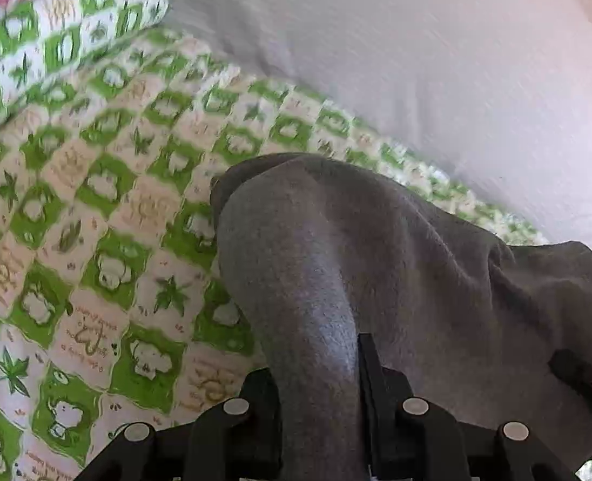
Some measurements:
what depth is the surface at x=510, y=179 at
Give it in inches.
17.7 in.

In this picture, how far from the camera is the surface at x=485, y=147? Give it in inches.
16.8 in.

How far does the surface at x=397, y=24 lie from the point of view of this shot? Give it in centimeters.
33.4 cm.

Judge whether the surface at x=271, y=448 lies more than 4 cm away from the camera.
Yes.

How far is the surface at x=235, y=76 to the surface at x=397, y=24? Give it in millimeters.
208 mm.

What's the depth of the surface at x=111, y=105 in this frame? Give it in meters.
0.237 m.

